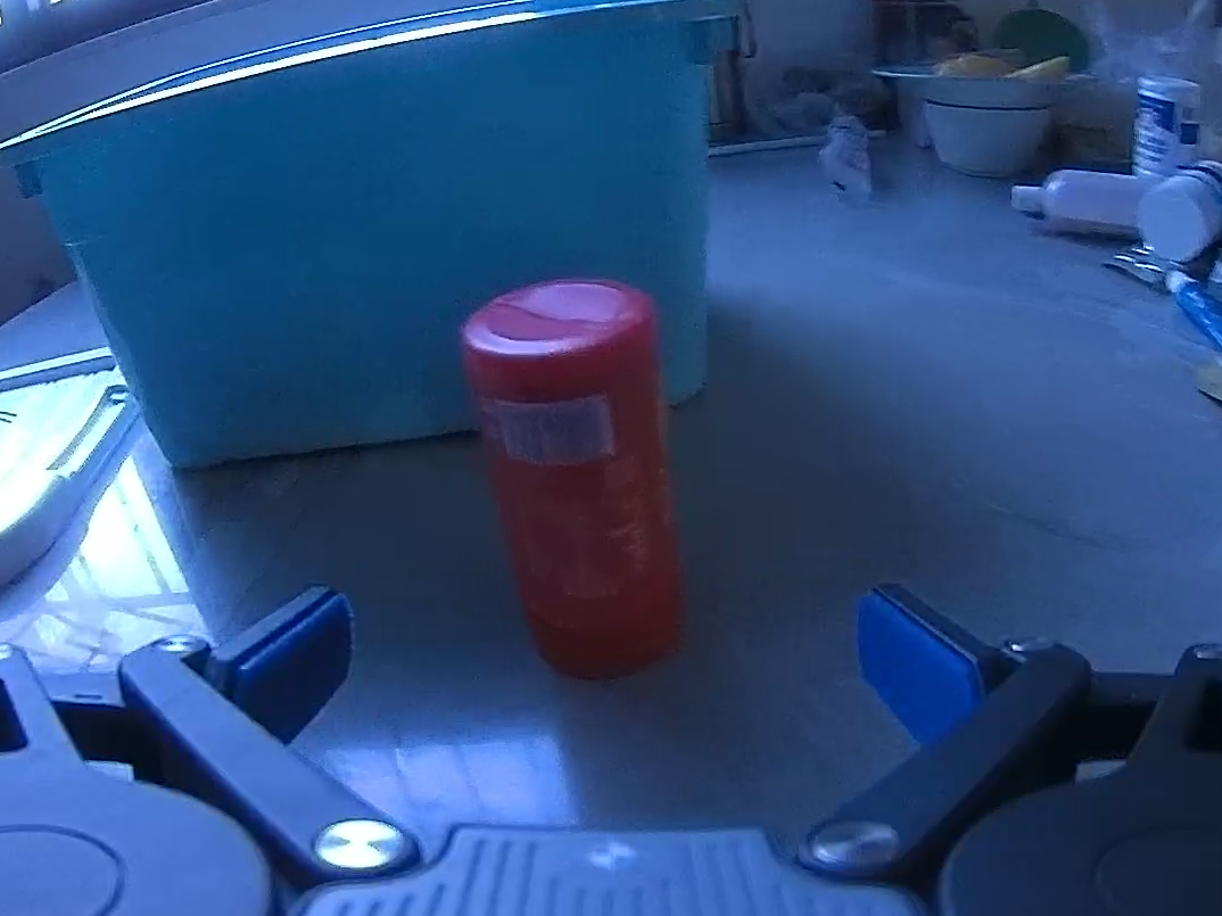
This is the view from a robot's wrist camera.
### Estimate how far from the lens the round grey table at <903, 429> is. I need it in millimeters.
329 mm.

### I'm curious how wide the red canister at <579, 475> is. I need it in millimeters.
44 mm.

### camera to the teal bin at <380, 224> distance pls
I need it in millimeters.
301 mm.

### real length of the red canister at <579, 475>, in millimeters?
112 mm.

